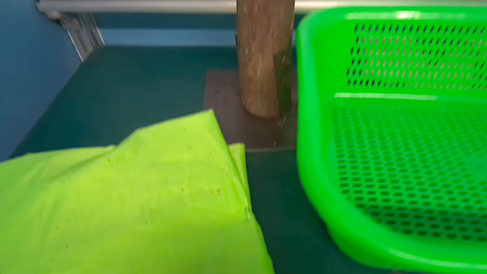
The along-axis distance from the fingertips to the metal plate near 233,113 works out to 21.4 centimetres.
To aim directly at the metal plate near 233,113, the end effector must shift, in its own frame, down.
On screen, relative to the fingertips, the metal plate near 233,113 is higher.
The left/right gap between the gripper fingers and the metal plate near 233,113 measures 2.7 centimetres left.
